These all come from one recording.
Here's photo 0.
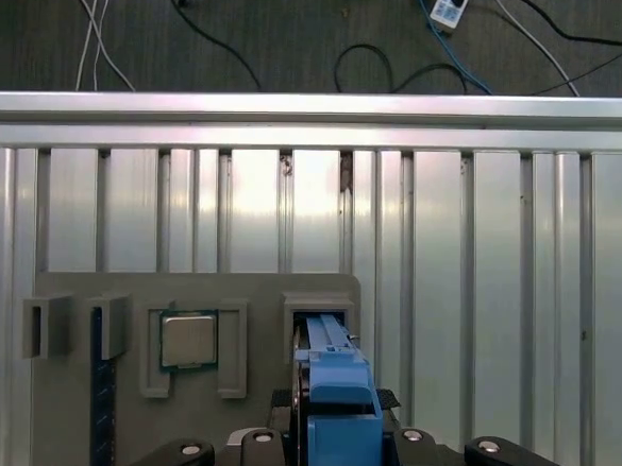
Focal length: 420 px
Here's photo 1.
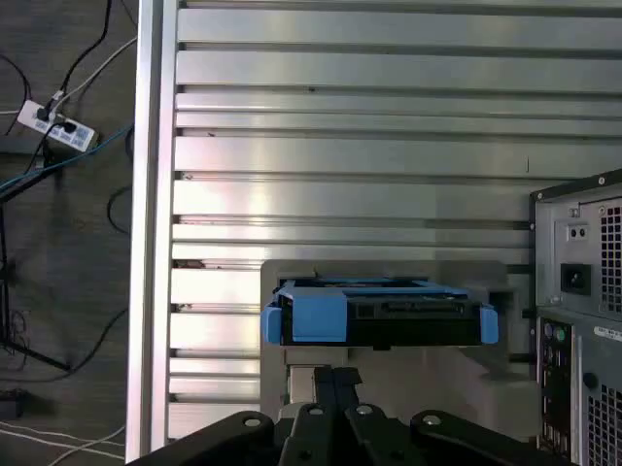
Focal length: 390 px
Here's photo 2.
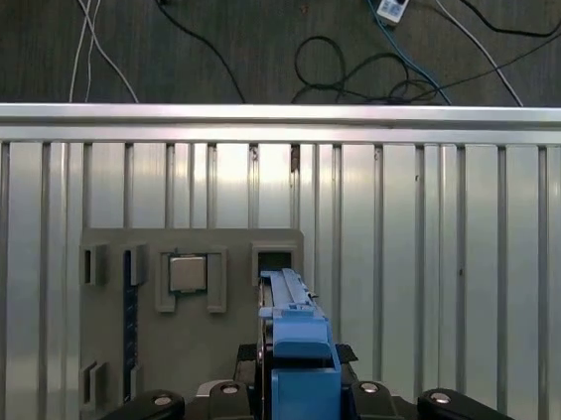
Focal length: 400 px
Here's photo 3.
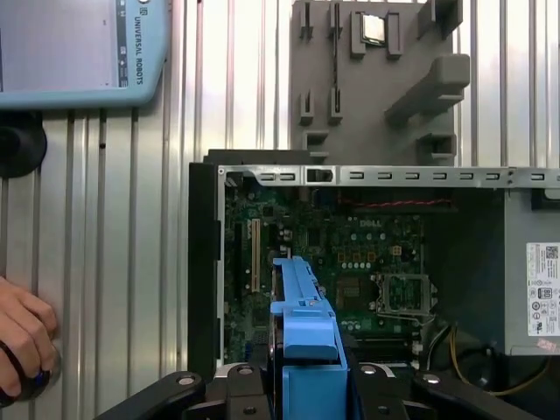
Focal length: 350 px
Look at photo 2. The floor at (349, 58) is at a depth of 1234 mm.
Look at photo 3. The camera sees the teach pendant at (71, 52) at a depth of 406 mm.
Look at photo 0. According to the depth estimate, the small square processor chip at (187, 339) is 253 mm from the camera.
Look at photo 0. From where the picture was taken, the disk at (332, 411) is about 125 mm away.
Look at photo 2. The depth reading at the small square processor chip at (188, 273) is 354 mm.
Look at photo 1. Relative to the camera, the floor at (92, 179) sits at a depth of 1187 mm.
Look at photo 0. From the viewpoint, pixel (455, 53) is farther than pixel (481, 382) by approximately 877 mm.
